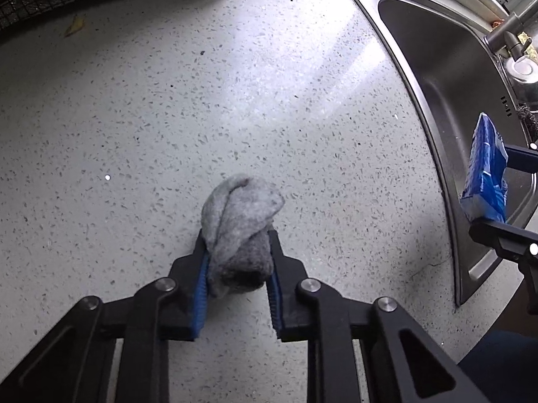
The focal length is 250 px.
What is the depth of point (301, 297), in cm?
7.4
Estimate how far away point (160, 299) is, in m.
0.070
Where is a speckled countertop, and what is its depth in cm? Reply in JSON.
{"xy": [149, 107], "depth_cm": 15.8}
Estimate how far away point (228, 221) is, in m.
0.096
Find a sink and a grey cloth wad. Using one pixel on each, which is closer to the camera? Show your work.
Sink: pixel (436, 57), depth ≈ 39.7 cm
Grey cloth wad: pixel (241, 223), depth ≈ 9.4 cm
Compare the depths: 9.4 < 39.7
Closer: grey cloth wad
